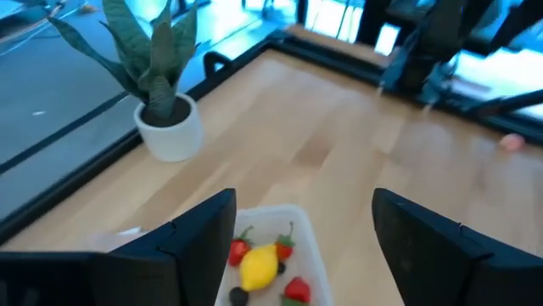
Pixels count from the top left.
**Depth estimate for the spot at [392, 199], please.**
0.092 metres.

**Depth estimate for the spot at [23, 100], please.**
1.816 metres.

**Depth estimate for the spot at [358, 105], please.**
0.604 metres.

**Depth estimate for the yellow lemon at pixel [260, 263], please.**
0.325 metres.

